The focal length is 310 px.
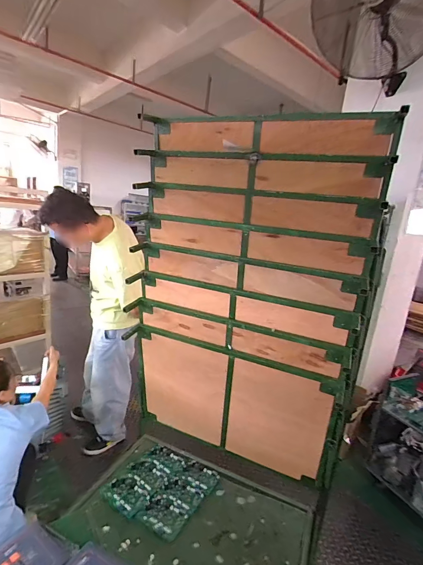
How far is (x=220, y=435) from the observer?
1.368 meters

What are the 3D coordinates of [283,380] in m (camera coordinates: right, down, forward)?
(0.260, 0.352, 1.109)

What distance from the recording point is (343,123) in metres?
0.970

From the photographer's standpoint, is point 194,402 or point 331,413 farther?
point 194,402

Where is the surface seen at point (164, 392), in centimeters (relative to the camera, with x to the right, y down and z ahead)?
(-21.9, 51.6, 144.7)

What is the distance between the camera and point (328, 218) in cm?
104.5

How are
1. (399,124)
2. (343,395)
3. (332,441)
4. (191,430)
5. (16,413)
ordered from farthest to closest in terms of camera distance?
(191,430) → (16,413) → (332,441) → (343,395) → (399,124)

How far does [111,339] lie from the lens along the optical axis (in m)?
1.739

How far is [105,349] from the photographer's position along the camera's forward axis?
1733 mm

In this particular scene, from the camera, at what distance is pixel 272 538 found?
1.169 meters

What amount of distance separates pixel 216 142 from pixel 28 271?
183.3cm

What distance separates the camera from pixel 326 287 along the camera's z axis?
39.88 inches

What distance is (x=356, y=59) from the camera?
2093mm

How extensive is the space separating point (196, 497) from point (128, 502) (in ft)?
0.914

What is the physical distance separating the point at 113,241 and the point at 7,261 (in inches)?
45.08

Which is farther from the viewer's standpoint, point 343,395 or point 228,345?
point 228,345

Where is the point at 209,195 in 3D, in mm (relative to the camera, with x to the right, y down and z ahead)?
(-8, -337, 1187)

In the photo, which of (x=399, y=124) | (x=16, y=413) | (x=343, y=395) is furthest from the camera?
(x=16, y=413)

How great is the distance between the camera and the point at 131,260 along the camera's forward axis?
152.5 centimetres

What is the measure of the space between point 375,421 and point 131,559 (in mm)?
1732

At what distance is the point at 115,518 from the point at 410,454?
1461 millimetres

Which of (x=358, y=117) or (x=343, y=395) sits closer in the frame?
(x=358, y=117)

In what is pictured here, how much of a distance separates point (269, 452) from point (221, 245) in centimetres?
87.1
